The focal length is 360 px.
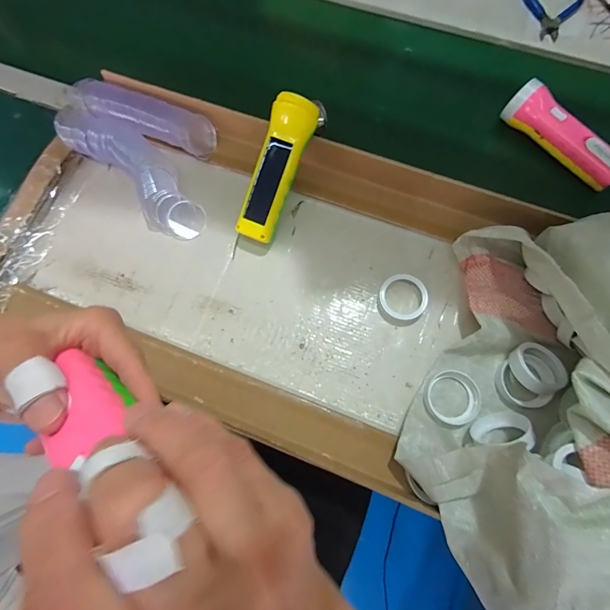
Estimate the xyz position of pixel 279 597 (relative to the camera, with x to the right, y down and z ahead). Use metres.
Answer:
(-0.008, 0.090, 0.109)

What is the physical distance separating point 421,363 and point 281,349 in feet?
0.51

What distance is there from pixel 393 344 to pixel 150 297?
28.8cm

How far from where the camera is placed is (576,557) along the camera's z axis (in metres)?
0.22

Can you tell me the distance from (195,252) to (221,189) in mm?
87

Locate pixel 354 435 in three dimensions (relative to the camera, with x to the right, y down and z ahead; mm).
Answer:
(51, 135, 368)

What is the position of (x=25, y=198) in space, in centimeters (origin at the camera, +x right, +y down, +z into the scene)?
(-34.9, -13.3, 44.4)

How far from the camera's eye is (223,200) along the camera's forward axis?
0.45m

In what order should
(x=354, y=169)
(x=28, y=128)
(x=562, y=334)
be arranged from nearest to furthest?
(x=562, y=334) < (x=354, y=169) < (x=28, y=128)

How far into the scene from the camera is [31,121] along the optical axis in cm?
50.7

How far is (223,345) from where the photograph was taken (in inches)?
15.83

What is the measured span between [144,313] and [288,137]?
10.09 inches

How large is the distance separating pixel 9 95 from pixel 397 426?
2.277 ft

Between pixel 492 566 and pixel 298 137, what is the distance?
0.43m

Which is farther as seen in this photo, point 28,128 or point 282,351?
point 28,128

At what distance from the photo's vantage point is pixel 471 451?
0.29m

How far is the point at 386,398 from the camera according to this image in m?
0.38

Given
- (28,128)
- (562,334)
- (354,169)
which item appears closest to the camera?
(562,334)

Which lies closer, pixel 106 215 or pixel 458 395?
pixel 458 395

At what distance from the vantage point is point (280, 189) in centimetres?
39.6

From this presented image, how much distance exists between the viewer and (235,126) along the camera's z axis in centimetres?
45.0

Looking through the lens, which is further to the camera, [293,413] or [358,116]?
[358,116]

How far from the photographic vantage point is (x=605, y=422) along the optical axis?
0.833 ft
